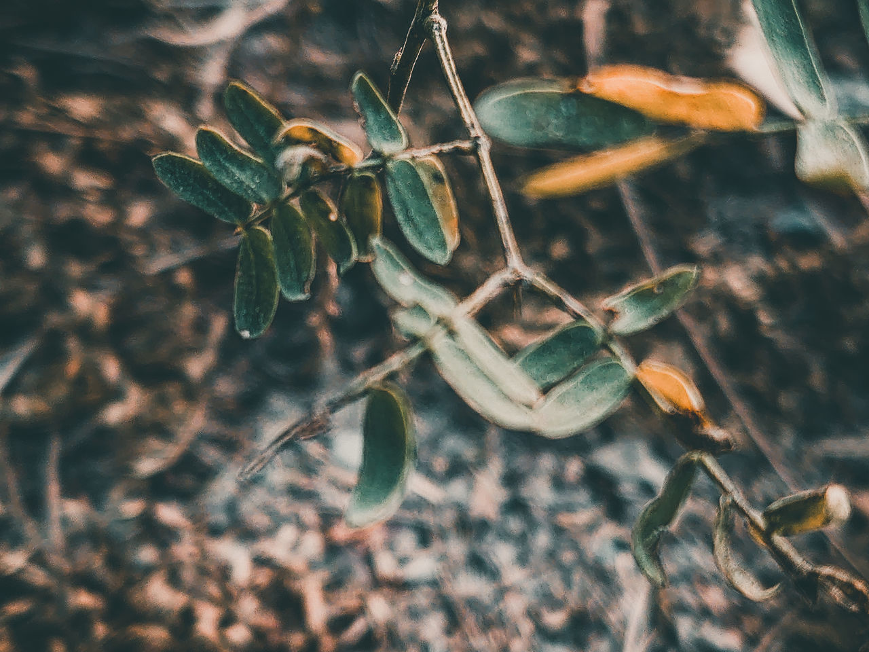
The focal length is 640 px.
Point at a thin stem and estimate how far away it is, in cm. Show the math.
Location: (478, 136)
Opposite edges: (431, 14), (520, 266)
Size in pixels = sqrt((520 - 431)**2 + (266 - 14)**2) = 267 px
Actual size ~ 2.5 cm
Distance from the camera = focal length * actual size / size in pixels = 640 * 2.5 / 267 = 6.0 cm
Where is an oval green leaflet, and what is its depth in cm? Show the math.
Location: (556, 115)
Opposite edges: (474, 105), (654, 130)
Size in pixels = sqrt((654 - 474)**2 + (130 - 105)**2) = 182 px
Actual size ~ 1.5 cm
Distance from the camera = focal length * actual size / size in pixels = 640 * 1.5 / 182 = 5.3 cm
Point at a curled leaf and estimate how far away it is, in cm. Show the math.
Location: (676, 98)
Opposite edges: (582, 78), (763, 115)
Size in pixels = sqrt((763 - 582)**2 + (115 - 78)**2) = 185 px
Actual size ~ 1.4 cm
Distance from the camera = focal length * actual size / size in pixels = 640 * 1.4 / 185 = 4.8 cm
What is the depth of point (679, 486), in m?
0.055
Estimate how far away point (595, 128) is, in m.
0.053
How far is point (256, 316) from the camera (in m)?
0.059
